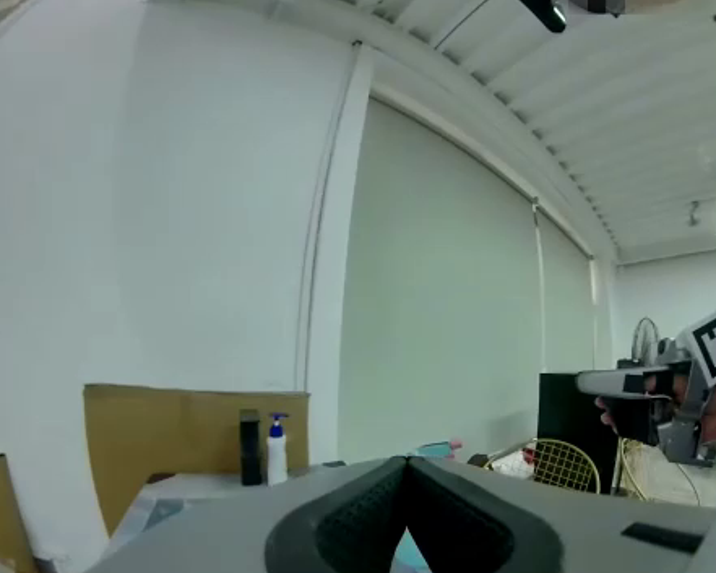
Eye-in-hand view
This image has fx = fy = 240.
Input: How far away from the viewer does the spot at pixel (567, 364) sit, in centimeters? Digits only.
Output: 173.5
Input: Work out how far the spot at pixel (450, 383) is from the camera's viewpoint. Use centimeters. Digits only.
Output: 110.0
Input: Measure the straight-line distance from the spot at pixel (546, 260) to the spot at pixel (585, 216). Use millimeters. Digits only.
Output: 1067
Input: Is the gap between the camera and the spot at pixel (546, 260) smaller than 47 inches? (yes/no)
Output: no
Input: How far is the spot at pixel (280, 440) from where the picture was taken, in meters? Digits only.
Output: 0.475
